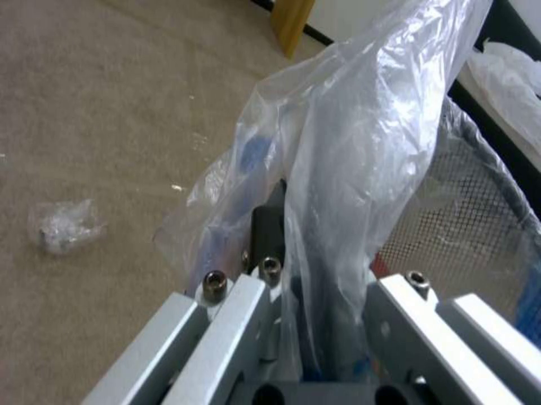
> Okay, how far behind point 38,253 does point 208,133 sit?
38.3 cm
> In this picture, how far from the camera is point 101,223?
53.0 cm
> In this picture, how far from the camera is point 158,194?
63.1 cm
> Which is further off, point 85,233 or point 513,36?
point 513,36
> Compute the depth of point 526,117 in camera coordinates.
182.1 cm
